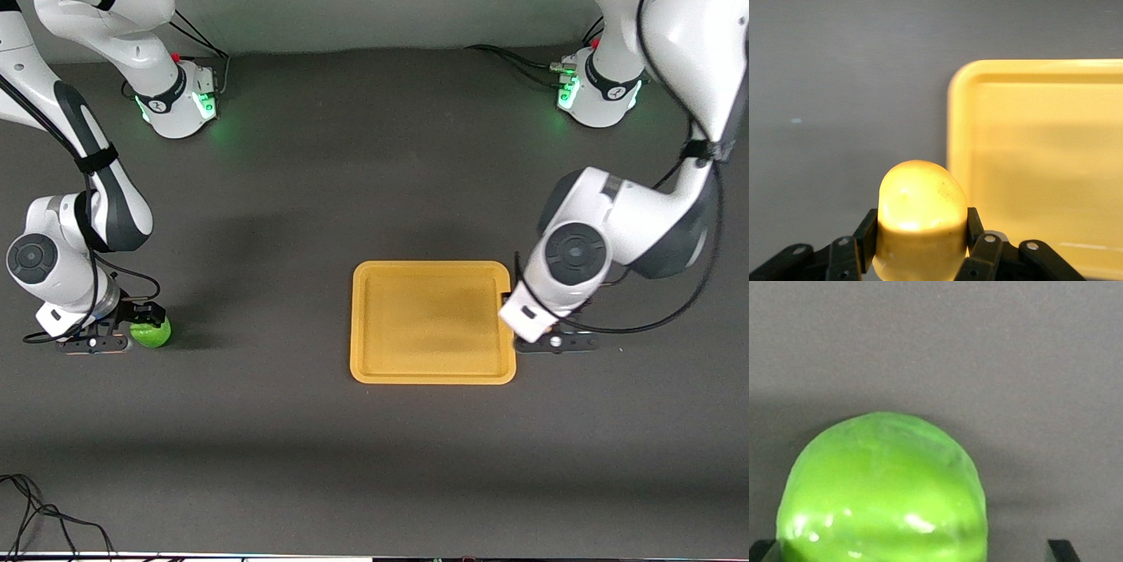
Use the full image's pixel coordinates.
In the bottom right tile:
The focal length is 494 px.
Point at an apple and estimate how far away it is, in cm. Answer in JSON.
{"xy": [881, 525], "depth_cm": 13.9}
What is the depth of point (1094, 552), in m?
0.222
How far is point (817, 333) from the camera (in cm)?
19.9
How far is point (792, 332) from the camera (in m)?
0.198
